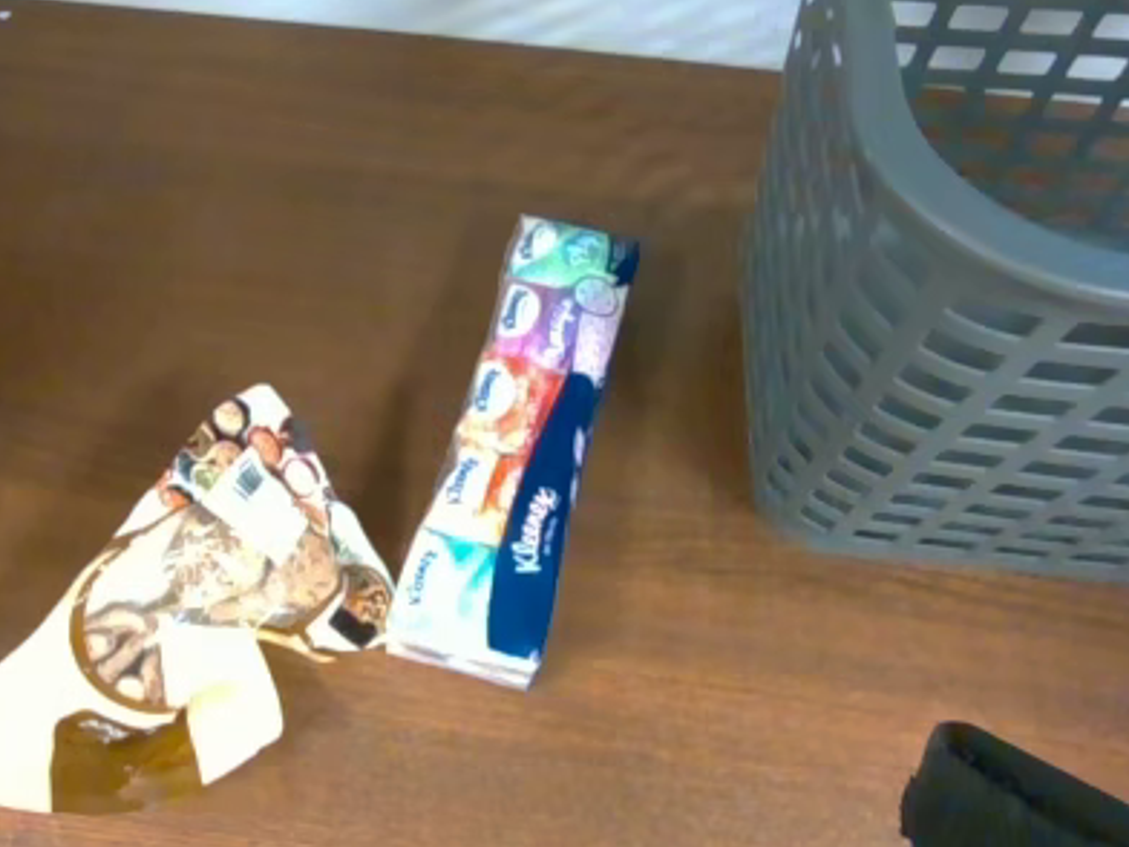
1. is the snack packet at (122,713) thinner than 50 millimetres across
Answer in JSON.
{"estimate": false}
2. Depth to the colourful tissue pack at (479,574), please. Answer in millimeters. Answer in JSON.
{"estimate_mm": 440}
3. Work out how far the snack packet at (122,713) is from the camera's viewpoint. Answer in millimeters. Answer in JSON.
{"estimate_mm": 423}
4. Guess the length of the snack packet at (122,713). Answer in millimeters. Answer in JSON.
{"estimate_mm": 191}
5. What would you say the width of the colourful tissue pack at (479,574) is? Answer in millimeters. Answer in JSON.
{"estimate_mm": 64}
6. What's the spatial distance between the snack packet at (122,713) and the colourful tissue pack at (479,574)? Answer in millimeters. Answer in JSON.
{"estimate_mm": 174}
